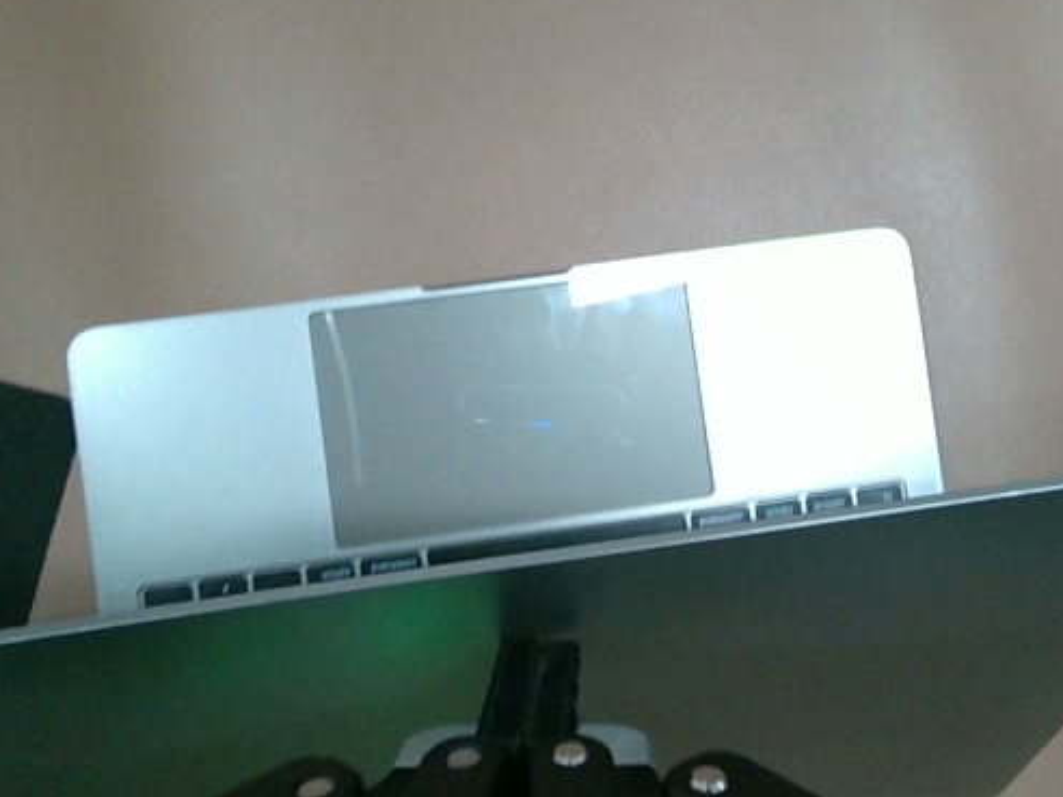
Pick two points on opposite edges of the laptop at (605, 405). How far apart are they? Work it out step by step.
True size: about 30.3 cm
Edge pixels: (83, 472), (926, 365)
Size in the image = sqrt((926 - 83)^2 + (472 - 365)^2) = 850 px
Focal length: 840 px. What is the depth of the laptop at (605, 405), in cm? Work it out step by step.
Distance = focal length * true size / size in the image = 840 * 30.3 / 850 = 29.9 cm
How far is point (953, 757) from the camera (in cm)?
22.8
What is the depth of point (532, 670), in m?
0.148
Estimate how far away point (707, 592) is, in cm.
15.7
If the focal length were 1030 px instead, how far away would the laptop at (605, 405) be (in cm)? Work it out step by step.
Distance = focal length * true size / size in the image = 1030 * 30.3 / 850 = 36.7 cm
